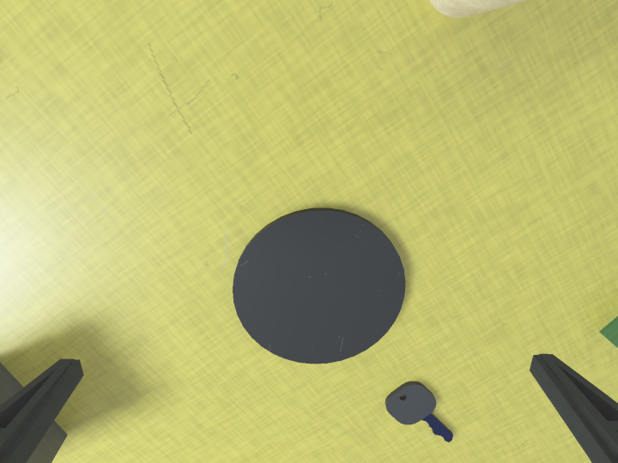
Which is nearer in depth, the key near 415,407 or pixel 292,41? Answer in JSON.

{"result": "pixel 292,41"}

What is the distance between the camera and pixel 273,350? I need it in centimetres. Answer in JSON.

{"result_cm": 22.5}

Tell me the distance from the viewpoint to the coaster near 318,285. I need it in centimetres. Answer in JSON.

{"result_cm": 21.3}

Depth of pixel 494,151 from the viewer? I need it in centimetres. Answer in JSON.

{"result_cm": 19.8}

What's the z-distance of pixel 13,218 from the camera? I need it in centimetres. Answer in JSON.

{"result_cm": 19.7}

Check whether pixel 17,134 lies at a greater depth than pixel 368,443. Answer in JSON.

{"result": false}

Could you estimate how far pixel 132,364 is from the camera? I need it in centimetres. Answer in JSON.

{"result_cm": 22.8}

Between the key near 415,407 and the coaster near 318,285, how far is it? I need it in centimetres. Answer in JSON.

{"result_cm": 9.7}

